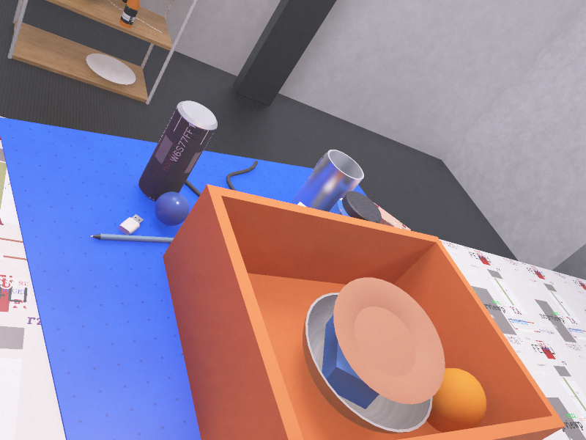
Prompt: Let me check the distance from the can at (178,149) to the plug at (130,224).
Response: ~10.6 cm

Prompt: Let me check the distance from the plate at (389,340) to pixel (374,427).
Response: ~10.3 cm

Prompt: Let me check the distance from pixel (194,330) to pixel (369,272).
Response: ~33.3 cm

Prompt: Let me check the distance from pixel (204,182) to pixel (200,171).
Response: ~2.3 cm

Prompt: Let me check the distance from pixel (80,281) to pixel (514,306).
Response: ~88.5 cm

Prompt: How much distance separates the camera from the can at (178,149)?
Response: It's 60.3 cm away.

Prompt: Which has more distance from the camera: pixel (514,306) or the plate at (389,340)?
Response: Pixel (514,306) is the farther one.

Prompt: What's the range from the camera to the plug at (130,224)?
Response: Maybe 58.9 cm.

